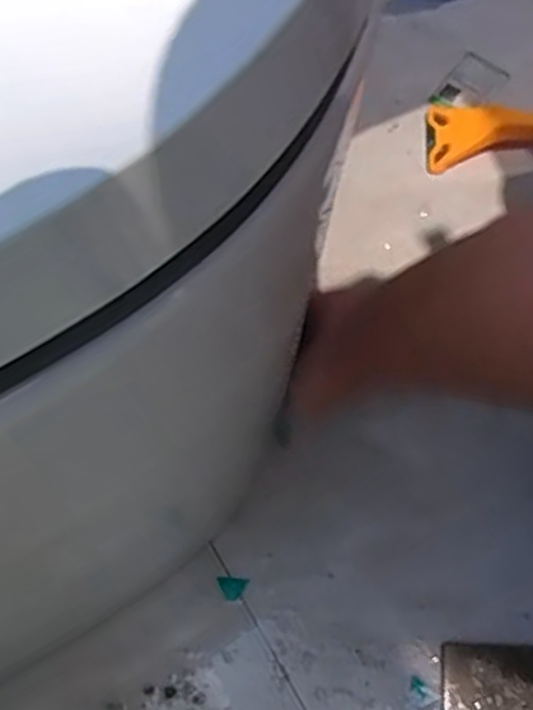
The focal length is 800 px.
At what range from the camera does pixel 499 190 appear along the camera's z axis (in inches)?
27.28

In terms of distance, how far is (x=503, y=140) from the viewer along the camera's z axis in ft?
2.272

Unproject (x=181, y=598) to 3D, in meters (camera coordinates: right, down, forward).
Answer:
(-0.063, 0.182, 0.582)

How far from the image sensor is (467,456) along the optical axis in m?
0.609

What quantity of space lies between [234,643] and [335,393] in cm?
21.1

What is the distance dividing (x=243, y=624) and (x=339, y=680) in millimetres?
81

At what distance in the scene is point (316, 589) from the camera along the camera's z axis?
1.916 ft

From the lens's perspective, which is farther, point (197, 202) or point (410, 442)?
point (410, 442)

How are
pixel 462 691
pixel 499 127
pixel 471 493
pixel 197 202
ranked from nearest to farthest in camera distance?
1. pixel 197 202
2. pixel 462 691
3. pixel 471 493
4. pixel 499 127

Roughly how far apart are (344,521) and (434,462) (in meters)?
0.084

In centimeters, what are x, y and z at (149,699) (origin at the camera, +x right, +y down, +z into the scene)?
(-8.5, 25.0, 56.1)

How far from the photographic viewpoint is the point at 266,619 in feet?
1.890

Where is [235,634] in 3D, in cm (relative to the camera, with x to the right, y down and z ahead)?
(-2.2, 20.6, 57.2)

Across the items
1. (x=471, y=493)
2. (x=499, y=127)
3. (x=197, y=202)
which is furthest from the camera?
(x=499, y=127)

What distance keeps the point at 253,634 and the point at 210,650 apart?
0.034 meters

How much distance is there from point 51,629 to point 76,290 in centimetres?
45.6

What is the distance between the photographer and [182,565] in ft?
1.936

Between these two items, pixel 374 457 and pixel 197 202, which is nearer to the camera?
pixel 197 202

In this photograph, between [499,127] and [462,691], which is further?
[499,127]

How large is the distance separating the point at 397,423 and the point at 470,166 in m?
0.240

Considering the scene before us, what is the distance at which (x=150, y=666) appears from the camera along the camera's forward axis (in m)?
0.567

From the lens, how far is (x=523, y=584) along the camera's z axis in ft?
1.853

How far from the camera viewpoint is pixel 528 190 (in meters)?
0.698
